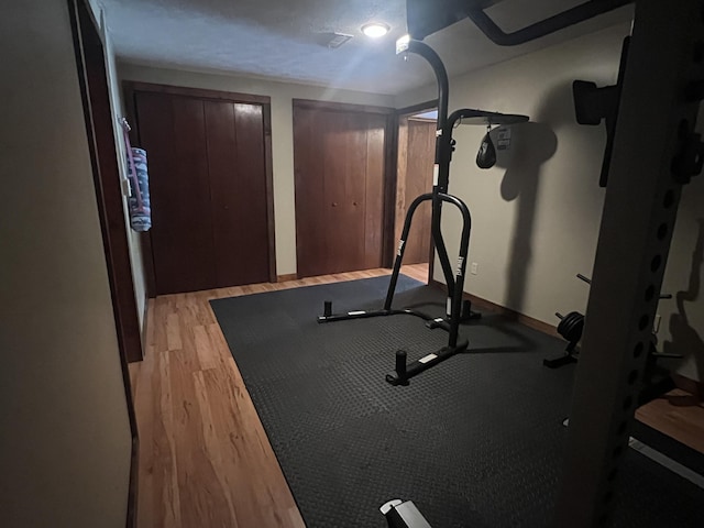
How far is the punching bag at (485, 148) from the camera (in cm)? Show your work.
Edge pixels: (489, 130), (480, 168)
Real span ≈ 33.0 cm
Span in the image = sqrt((489 - 480)^2 + (168 - 130)^2) = 39 px
Focal length ≈ 360 px
Depth = focal length * real span / span in the image = 360 * 33.0 / 39 = 304.6 cm
